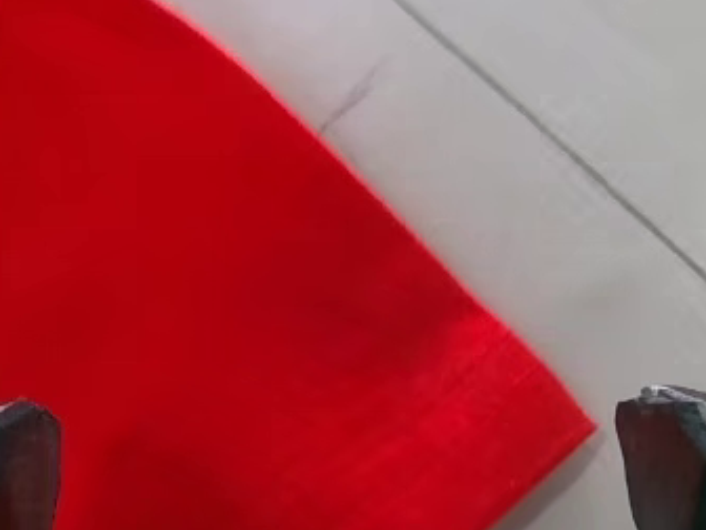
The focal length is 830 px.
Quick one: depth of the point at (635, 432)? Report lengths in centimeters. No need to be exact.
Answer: 10 centimeters
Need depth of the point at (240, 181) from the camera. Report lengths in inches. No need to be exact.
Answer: 5 inches
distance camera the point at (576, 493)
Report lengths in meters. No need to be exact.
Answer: 0.11 meters
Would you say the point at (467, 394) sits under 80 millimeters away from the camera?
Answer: No
